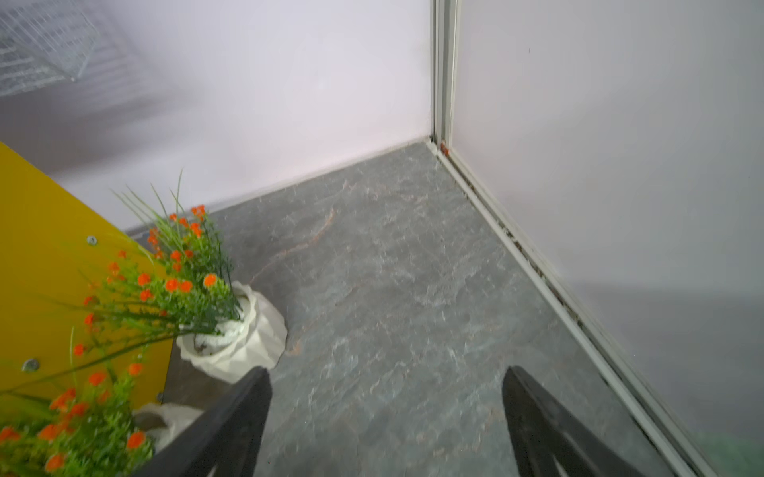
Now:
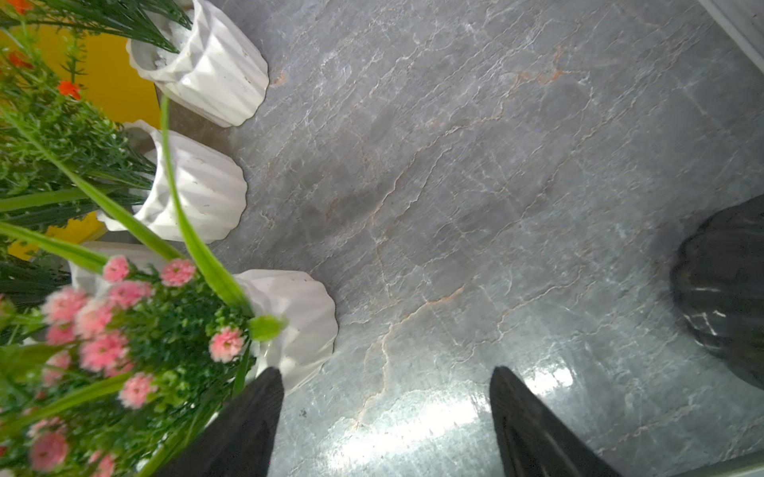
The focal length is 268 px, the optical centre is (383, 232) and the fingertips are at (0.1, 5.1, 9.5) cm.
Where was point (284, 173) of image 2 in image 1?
[275, 457]
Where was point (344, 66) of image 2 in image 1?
[352, 355]
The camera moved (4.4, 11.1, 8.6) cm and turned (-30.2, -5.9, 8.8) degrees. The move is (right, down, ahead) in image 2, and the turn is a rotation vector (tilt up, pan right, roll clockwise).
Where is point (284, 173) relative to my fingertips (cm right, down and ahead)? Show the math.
In image 1: (275, 457)
Lens distortion: small, but non-square pixels can throw off triangulation
Depth by eye ~ 26.7 cm
Right of the camera ~ -9.9 cm
Down from the camera ~ -5.4 cm
From the fingertips = (right, down, depth) - fingertips = (-9.9, -5.4, 26.7) - (0.1, 5.1, 9.5) = (-10.0, -10.5, 17.2) cm
If I closed now, would that point be between the fingertips? no
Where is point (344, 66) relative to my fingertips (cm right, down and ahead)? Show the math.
In image 1: (352, 355)
Lens distortion: small, but non-square pixels can throw off triangulation
Depth by eye ~ 26.2 cm
Right of the camera ~ -3.8 cm
Down from the camera ~ -15.2 cm
From the fingertips = (right, down, depth) - fingertips = (-3.8, -15.2, 26.2) - (0.1, 5.1, 9.5) = (-3.9, -20.3, 16.7) cm
If I closed now, would that point be between the fingertips? no
